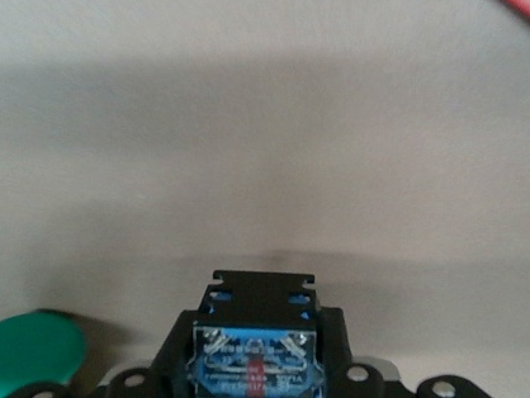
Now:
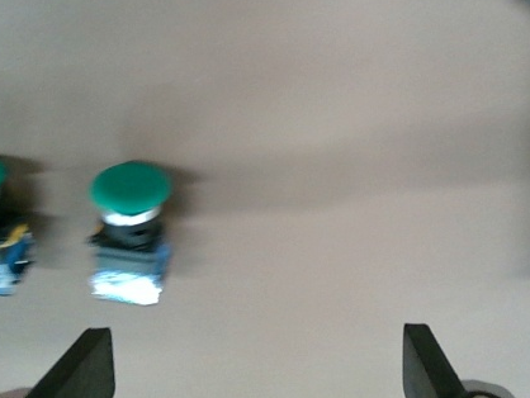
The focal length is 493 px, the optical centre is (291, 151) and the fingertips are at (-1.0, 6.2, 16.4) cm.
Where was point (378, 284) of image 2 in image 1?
out of view
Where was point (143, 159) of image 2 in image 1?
[56, 306]
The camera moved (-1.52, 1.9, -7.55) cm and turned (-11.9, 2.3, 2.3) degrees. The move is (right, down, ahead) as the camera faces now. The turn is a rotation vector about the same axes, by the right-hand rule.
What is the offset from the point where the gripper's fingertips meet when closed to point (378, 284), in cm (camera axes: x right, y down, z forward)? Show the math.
Match in image 1: out of view, so can't triangulate
Depth by eye: about 30.9 cm
Right of the camera = (x - centre x) * depth / focal length = (378 - 291) * 30.9 / 493 = 5.5 cm
Down from the camera = (y - centre y) * depth / focal length = (284 - 151) * 30.9 / 493 = 8.3 cm
Offset = (right, down, depth) - fingertips = (5.5, 8.3, 30.9) - (-1.0, 6.2, 16.4) = (6.5, 2.1, 14.5) cm
Between the fingers? no
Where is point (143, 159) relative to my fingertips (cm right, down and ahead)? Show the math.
Match in image 1: (56, 306)
Lens distortion: small
Without the rotation = (56, 306) rotated by (11.9, -2.3, -2.3) degrees = (47, 210)
Parallax in x = 47 - 143 = -96 px
Pixels from centre = 47 - 291 = -244 px
Depth = (focal length * move right - pixels from centre * move ahead) / parallax = (493 * (-1.52) - (-244) * (-7.55)) / (-96) = (-749.36 - 1842.2) / (-96) = -2591.56 / (-96) = 27.0 cm
Right of the camera = (x - centre x) * depth / focal length = (143 - 291) * 27.0 / 493 = -8.1 cm
Down from the camera = (y - centre y) * depth / focal length = (159 - 151) * 27.0 / 493 = 0.4 cm
Offset = (right, down, depth) - fingertips = (-8.1, 0.4, 27.0) - (-1.0, 6.2, 16.4) = (-7.1, -5.8, 10.6) cm
Between the fingers? no
